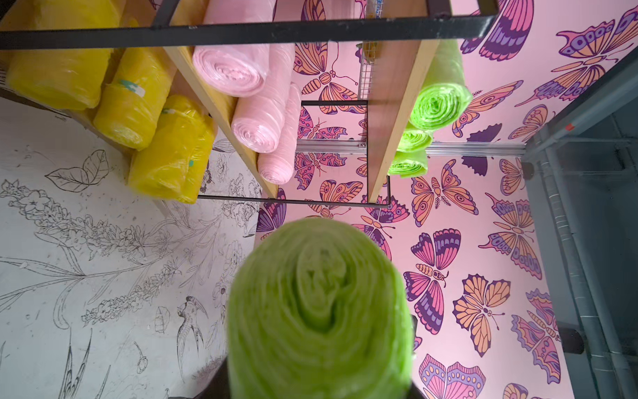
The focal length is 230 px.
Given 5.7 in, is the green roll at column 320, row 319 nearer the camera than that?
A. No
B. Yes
B
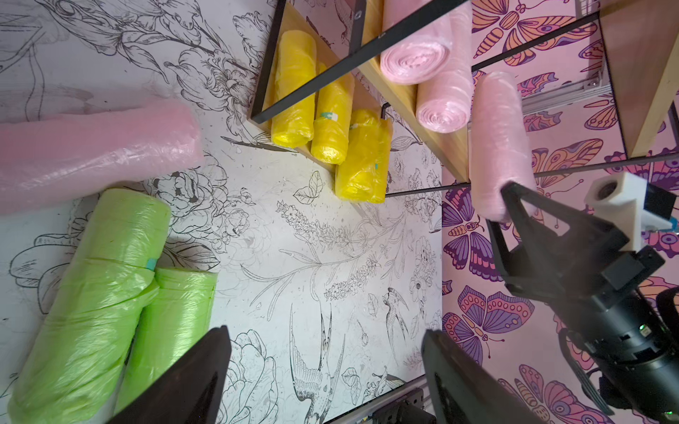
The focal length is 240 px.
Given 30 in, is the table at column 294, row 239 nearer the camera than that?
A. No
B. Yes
B
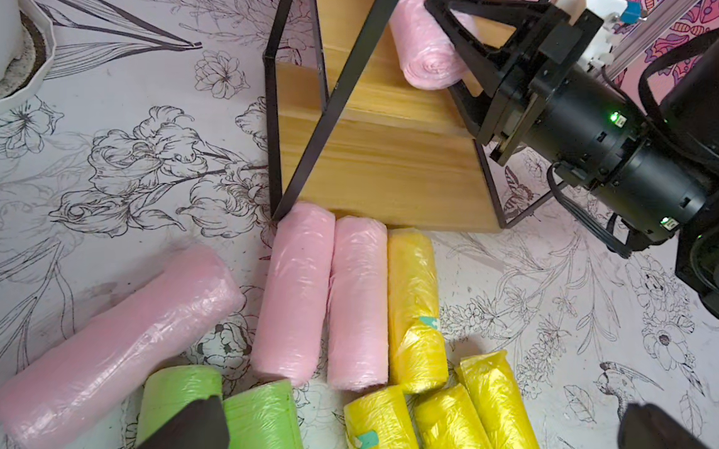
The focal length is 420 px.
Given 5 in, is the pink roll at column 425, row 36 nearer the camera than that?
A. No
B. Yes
A
